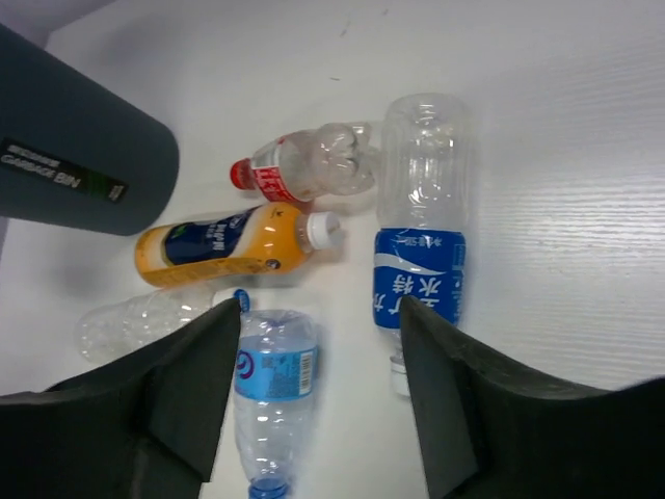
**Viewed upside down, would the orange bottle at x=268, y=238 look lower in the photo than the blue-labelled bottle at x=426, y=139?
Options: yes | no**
no

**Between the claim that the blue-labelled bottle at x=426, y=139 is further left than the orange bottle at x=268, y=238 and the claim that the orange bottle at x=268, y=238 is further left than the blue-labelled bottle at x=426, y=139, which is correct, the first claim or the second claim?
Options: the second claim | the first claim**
the second claim

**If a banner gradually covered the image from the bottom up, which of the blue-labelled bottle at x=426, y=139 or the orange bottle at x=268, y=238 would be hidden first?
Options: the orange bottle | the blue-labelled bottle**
the orange bottle

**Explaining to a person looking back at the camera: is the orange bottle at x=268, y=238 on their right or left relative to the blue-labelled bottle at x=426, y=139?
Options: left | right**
right

